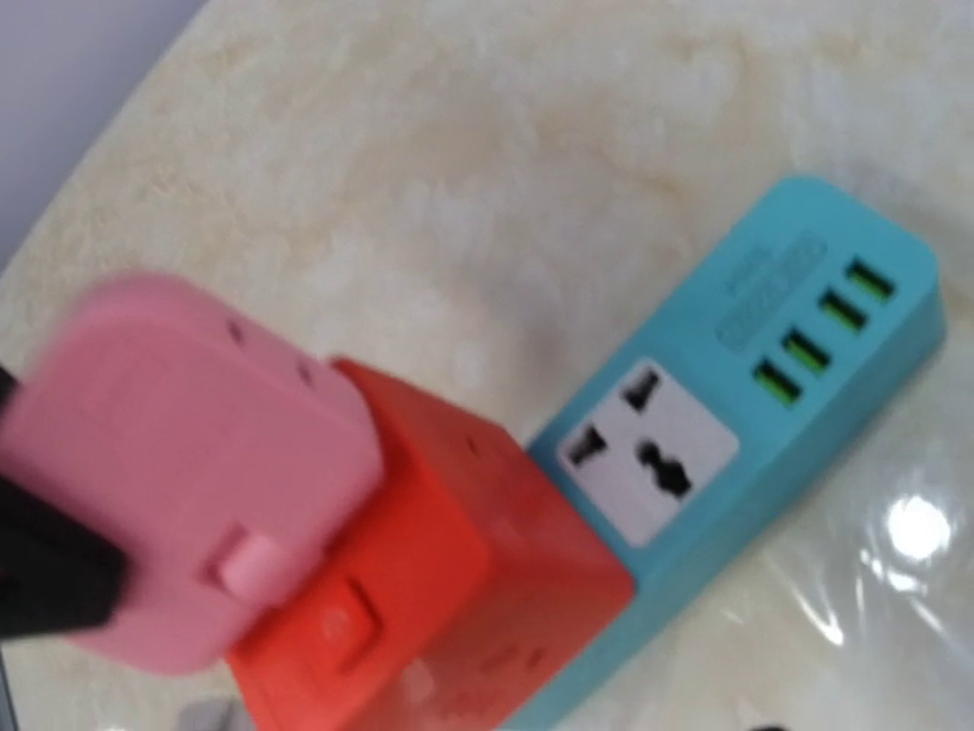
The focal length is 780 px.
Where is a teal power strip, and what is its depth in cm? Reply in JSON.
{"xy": [802, 323], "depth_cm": 16.5}
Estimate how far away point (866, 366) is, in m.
0.156
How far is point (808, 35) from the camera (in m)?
0.229
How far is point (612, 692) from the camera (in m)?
0.189
